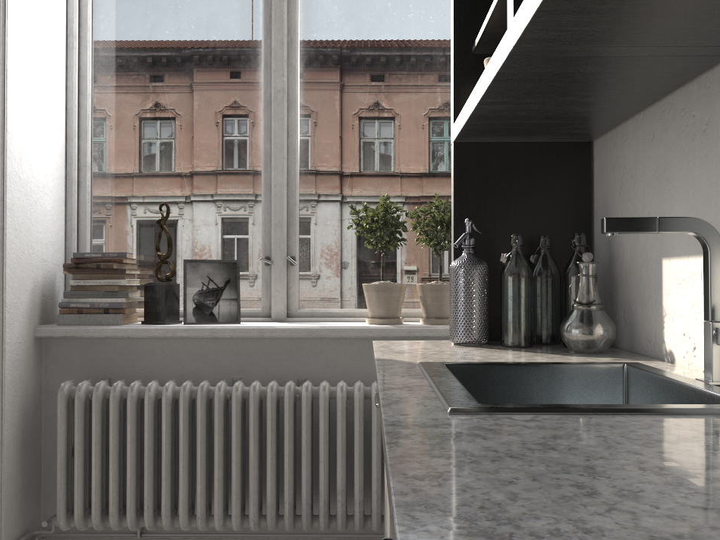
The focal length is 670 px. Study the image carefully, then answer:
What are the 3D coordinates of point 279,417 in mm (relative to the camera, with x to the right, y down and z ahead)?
(-311, 572, 2606)

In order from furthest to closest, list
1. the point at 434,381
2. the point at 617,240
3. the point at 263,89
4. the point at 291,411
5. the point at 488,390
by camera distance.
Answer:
the point at 263,89 > the point at 291,411 > the point at 617,240 > the point at 488,390 > the point at 434,381

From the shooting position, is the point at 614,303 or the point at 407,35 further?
the point at 407,35

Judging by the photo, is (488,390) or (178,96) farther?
(178,96)

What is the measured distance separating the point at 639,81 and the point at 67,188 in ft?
7.58

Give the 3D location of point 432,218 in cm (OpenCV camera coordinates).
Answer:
(29, -21, 272)

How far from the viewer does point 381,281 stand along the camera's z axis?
2.67 meters

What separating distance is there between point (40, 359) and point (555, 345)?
1934mm

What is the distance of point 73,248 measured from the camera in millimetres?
2815

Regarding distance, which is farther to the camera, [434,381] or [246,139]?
[246,139]

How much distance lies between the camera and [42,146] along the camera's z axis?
2.62 meters

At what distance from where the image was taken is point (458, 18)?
1.96 meters

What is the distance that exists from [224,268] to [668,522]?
2365mm

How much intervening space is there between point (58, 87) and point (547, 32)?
2.29m

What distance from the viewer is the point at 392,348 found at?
177cm

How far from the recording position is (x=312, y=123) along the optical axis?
9.38 feet

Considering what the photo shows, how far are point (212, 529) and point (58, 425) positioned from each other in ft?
2.30

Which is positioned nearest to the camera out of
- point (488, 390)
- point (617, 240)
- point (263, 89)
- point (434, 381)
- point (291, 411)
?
point (434, 381)

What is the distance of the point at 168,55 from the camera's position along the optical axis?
287 cm

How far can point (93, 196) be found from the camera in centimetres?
286

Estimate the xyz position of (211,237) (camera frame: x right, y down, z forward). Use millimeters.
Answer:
(-630, -140, 2854)

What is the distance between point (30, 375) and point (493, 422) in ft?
7.21

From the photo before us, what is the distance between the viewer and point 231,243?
2.85 metres
